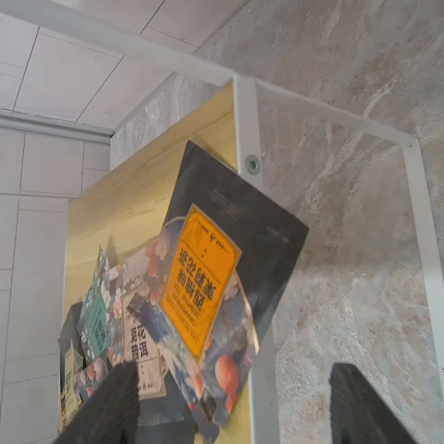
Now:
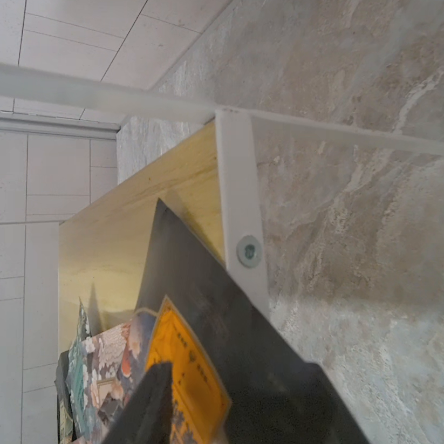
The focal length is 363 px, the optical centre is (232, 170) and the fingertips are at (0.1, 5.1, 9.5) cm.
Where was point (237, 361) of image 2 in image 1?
[246, 227]
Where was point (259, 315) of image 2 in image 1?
[263, 196]
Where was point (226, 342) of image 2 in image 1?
[238, 219]
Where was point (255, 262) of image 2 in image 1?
[257, 171]
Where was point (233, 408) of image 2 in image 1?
[243, 254]
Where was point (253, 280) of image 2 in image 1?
[256, 182]
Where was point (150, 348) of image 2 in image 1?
[178, 242]
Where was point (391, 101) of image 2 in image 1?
[358, 103]
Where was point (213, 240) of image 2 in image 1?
[229, 159]
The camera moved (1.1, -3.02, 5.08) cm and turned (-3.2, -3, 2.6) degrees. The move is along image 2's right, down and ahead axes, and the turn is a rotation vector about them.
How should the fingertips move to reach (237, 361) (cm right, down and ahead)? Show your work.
Match in image 1: (246, 227)
Lens distortion: small
With the camera's turn undone = (246, 227) rotated by (3.2, 3, -2.6) degrees = (267, 205)
Shift in y = 205 − 361 = -156 px
Pixels from centre = 205 − 170 = 35 px
Depth = (focal length × move down − pixels from centre × move ahead) ÷ shift = (363 × (-3.02) − 35 × 5.08) ÷ (-156) = (-1096.26 − 177.8) ÷ (-156) = -1274.06 ÷ (-156) = 8.2 cm
Right of the camera ≈ 0.1 cm
Down from the camera ≈ 4.0 cm
From the fingertips = (right, down, depth) − fingertips = (0.1, 4.0, 8.2) − (0.1, 5.1, 9.5) = (0.0, -1.1, -1.3) cm
Between the fingers? maybe
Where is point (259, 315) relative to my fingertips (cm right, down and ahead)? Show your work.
Match in image 1: (263, 196)
Lens distortion: small
With the camera's turn undone = (263, 196) rotated by (3.2, 3, -2.6) degrees = (283, 174)
Shift in y = 174 − 315 = -141 px
Pixels from centre = 174 − 170 = 4 px
Depth = (focal length × move down − pixels from centre × move ahead) ÷ shift = (363 × (-3.02) − 4 × 5.08) ÷ (-141) = (-1096.26 − 20.32) ÷ (-141) = -1116.58 ÷ (-141) = 7.9 cm
Right of the camera ≈ 0.6 cm
Down from the camera ≈ 3.0 cm
From the fingertips = (right, down, depth) − fingertips = (0.6, 3.0, 7.9) − (0.1, 5.1, 9.5) = (0.5, -2.1, -1.6) cm
Between the fingers? no
